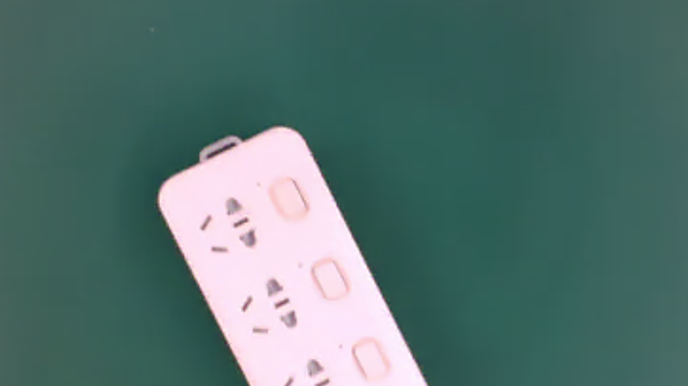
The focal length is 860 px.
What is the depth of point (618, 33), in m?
0.43
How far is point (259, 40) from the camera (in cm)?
42.3
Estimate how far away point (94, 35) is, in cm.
42.0
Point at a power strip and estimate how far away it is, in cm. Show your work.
Pixel: (265, 240)
Edge pixels: (241, 366), (380, 296)
Apparent size = √((380 - 241)² + (366 - 296)²) = 156 px
Actual size ≈ 7.2 cm
Distance = focal length · actual size / apparent size = 860 · 7.2 / 156 = 39.7 cm
